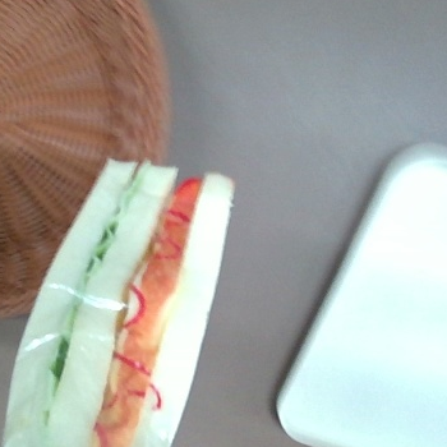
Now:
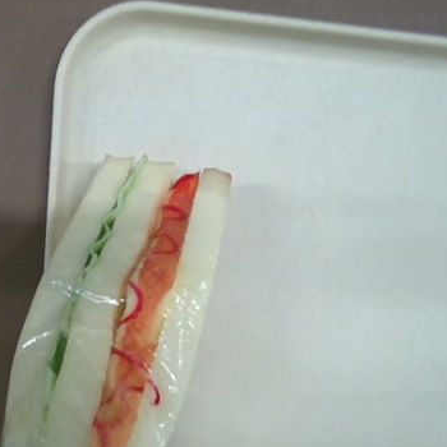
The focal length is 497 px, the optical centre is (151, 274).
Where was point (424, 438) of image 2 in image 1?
out of view
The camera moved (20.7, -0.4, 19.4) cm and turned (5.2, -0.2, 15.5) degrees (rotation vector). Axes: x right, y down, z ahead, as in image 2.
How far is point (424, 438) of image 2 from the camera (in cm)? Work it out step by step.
Same point in image 1: out of view, so can't triangulate
Depth by eye: about 23.8 cm
